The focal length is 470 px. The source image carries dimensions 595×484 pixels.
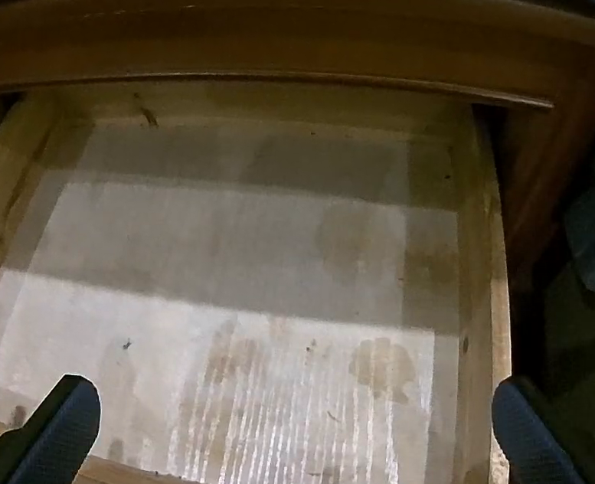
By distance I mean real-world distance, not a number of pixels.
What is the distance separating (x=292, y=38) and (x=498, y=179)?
15.9 cm

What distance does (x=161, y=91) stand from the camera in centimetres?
35.4

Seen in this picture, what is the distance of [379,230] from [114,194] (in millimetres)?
205

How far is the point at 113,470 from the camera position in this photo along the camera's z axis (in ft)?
0.756

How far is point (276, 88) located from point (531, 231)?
21.1cm

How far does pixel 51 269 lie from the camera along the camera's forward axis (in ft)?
1.047

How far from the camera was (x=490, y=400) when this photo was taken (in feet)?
0.644

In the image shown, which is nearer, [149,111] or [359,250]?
[359,250]

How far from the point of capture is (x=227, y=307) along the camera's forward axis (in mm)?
299

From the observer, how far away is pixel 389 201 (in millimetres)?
335

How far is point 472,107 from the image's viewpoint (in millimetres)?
288

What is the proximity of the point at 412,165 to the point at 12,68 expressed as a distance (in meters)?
0.283

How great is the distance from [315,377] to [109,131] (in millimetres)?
276

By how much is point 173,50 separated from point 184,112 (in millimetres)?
183

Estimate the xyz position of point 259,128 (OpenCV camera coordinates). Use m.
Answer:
(-0.031, -0.093, 0.377)

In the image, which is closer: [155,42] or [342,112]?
[155,42]

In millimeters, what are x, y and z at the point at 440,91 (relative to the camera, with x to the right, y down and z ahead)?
(66, -69, 203)

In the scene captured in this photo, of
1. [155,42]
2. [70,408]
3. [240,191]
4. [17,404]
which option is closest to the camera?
[70,408]

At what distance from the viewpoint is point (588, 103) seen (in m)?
0.181

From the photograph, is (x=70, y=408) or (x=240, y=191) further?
(x=240, y=191)

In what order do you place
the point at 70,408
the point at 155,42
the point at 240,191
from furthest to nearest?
the point at 240,191 > the point at 155,42 > the point at 70,408

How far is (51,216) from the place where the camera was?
34.4cm

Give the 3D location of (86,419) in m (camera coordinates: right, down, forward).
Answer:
(-0.048, 0.040, 0.094)
